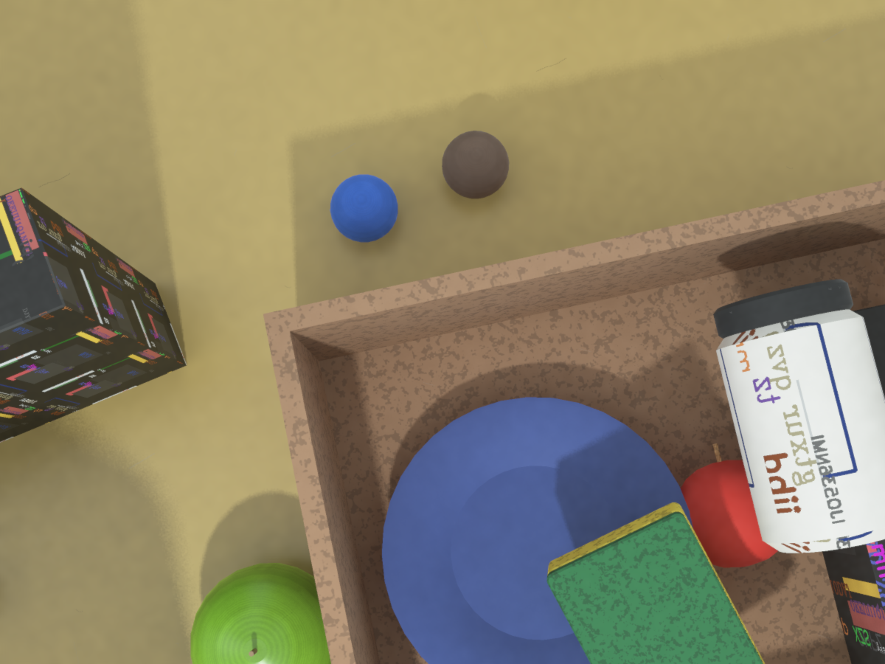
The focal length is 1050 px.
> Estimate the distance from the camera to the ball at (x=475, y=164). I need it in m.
about 0.599 meters
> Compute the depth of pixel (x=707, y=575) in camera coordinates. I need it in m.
about 0.494 meters
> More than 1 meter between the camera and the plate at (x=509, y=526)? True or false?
false
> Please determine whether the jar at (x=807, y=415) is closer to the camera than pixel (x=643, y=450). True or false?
true
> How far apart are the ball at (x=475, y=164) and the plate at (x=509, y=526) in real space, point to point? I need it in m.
about 0.205 meters
